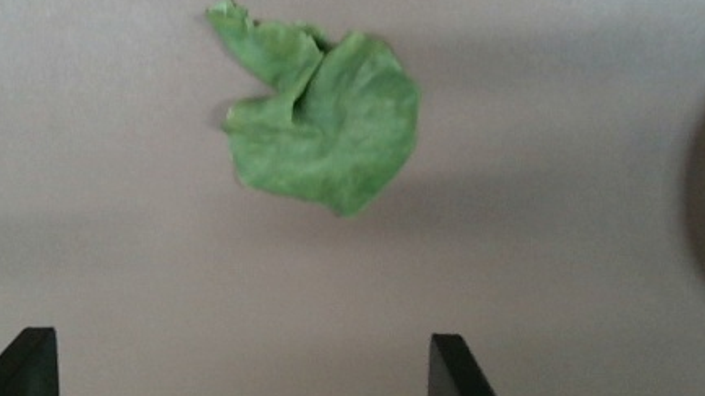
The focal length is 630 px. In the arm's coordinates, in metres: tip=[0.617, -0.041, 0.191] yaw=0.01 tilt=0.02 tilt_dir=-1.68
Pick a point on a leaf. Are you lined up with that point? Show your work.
Leaf: pixel (321, 119)
Where the gripper would land: (268, 198)
Offset right in the picture ≈ 0.031 m
Offset up in the picture ≈ 0.044 m
Picture right, in the arm's axes = (cos(yaw), sin(yaw)) = (cos(0.01), sin(0.01)) = (1.000, 0.010)
Picture up, in the arm's axes = (-sin(yaw), cos(yaw)) = (-0.010, 1.000)
Move = offset right × picture right + offset up × picture up = 0.031 × (1.000, 0.010) + 0.044 × (-0.010, 1.000) = (0.031, 0.044) m
New position = tip + move = (0.617, -0.041) + (0.031, 0.044) = (0.648, 0.003) m
Length of the move = √(0.031² + 0.044²) = 0.054 m
Lined up (within 0.02 m)? 0.054 ≥ 0.02, so no
